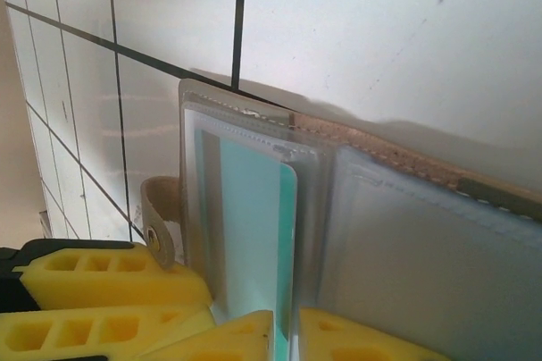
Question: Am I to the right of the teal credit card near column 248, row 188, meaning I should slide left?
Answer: Yes.

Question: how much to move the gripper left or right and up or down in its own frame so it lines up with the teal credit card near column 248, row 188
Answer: It's 0.4 inches left and 1.2 inches up in the gripper's frame.

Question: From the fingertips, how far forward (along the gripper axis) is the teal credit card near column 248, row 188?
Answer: Around 0.8 inches forward.

